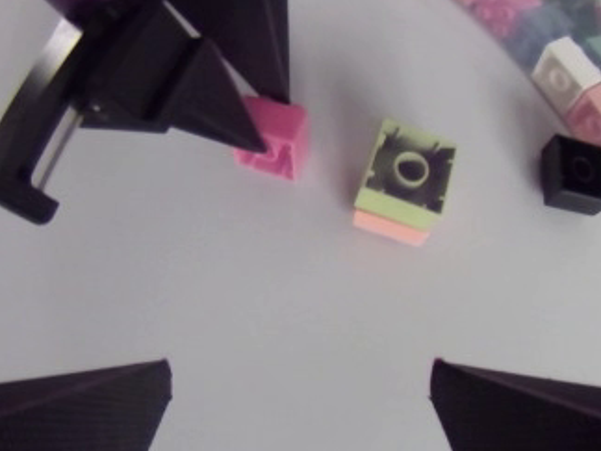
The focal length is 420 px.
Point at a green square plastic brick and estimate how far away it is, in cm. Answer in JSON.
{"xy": [407, 175], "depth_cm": 15.3}
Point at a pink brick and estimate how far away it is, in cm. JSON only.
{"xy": [282, 119], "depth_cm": 17.1}
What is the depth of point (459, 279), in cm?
18.2
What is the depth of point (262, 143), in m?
0.167
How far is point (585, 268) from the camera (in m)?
0.179
